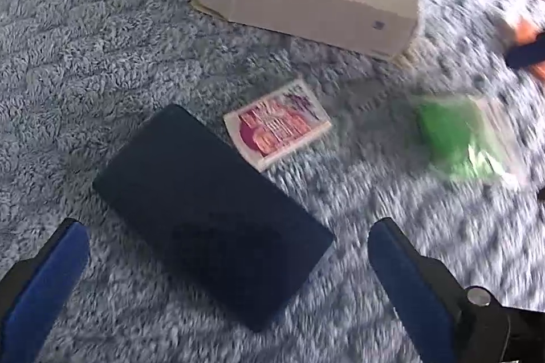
### At which pixel can you see the bag, and how far away, in centimetres?
x=461, y=133, 14 centimetres

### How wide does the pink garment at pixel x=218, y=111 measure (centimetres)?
There isn't a pink garment in this view.

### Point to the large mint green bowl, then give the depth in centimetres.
I don't see any large mint green bowl in this image.

### Determine the physical width of the dark navy box at pixel x=212, y=216. Report lengths in centimetres.
5 centimetres

